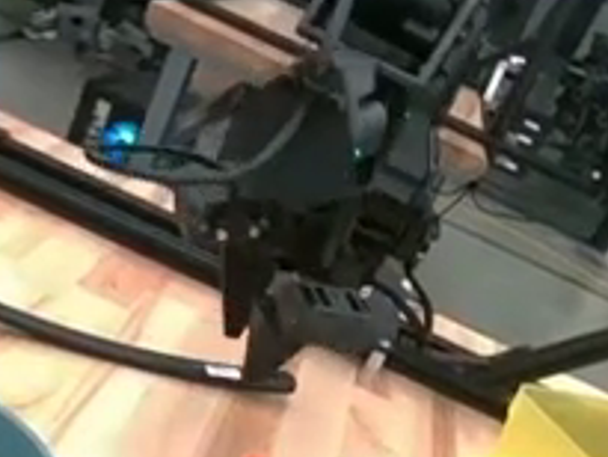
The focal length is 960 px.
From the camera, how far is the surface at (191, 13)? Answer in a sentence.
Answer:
The distance from the camera to the surface at (191, 13) comes out to 2.115 m.
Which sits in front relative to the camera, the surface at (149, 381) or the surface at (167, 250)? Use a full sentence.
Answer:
Looking at the surface at (149, 381) and the surface at (167, 250), the camera sits closer to the surface at (149, 381).
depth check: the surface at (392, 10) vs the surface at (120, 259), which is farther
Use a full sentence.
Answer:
When the surface at (392, 10) and the surface at (120, 259) are compared by camera distance, the farther is the surface at (120, 259).
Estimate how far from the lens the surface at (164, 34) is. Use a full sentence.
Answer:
In camera coordinates, the surface at (164, 34) has a depth of 2.093 m.
